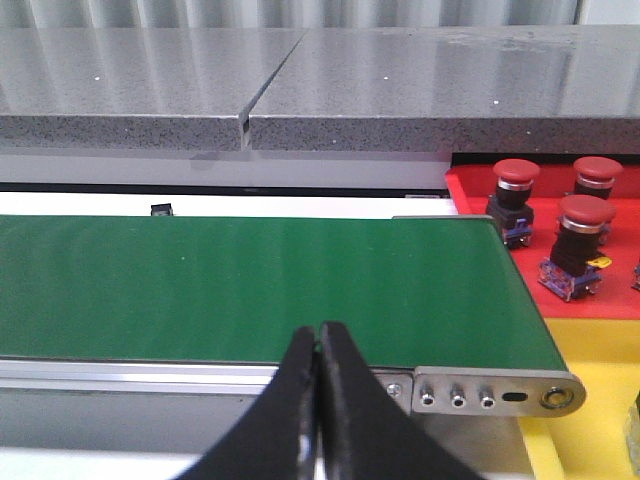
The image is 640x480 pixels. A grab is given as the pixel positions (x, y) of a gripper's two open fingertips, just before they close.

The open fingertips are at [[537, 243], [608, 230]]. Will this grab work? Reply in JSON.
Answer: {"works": true}

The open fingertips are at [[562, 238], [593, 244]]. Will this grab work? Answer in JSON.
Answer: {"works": false, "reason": "too_narrow"}

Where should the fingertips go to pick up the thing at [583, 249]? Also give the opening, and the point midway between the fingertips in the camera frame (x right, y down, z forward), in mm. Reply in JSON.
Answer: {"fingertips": [[535, 232], [622, 251]], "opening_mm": 59, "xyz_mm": [197, 10, 375]}

